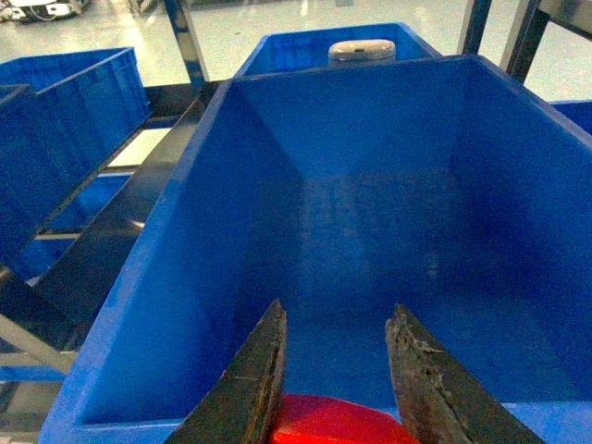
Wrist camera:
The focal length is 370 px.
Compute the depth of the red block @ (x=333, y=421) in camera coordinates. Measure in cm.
7.2 centimetres.
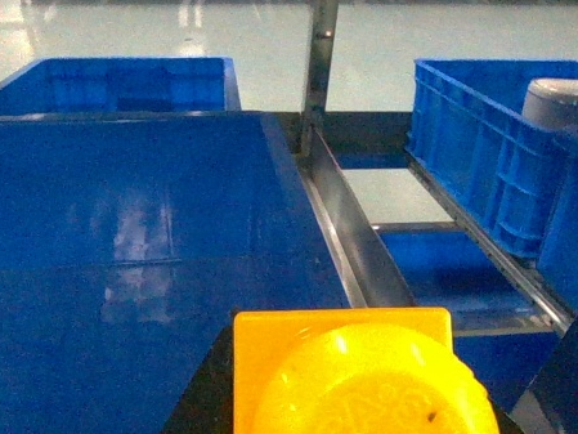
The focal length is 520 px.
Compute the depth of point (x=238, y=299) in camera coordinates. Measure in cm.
52.7 centimetres.
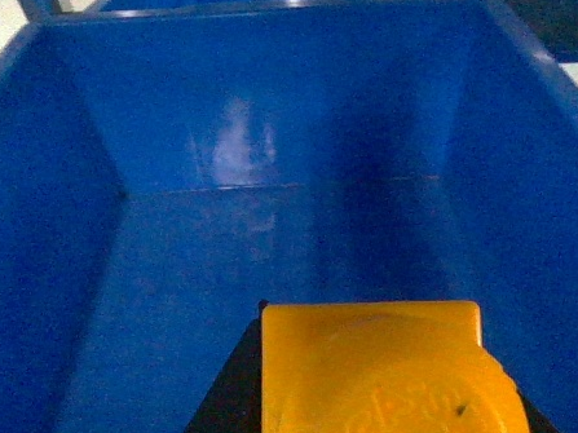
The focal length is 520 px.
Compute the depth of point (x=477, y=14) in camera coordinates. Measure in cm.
38.5 centimetres.
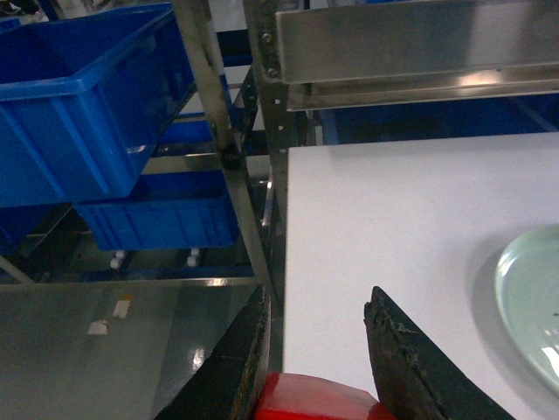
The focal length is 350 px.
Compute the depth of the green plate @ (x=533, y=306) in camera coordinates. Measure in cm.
30.2 centimetres.
